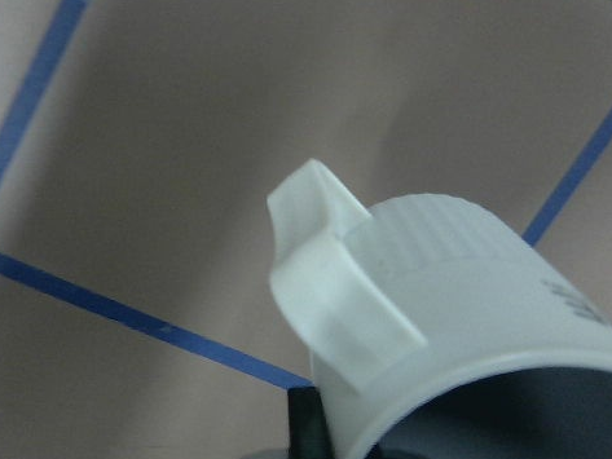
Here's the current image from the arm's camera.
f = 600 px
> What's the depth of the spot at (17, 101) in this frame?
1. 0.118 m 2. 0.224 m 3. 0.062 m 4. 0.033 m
2. 0.224 m
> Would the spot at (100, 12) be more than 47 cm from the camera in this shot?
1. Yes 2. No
2. No
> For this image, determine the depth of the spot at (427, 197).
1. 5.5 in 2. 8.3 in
2. 8.3 in
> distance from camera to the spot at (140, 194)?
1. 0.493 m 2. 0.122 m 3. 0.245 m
3. 0.245 m
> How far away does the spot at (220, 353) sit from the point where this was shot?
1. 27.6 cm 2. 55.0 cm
1. 27.6 cm
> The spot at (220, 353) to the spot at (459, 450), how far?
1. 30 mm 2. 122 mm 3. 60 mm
2. 122 mm
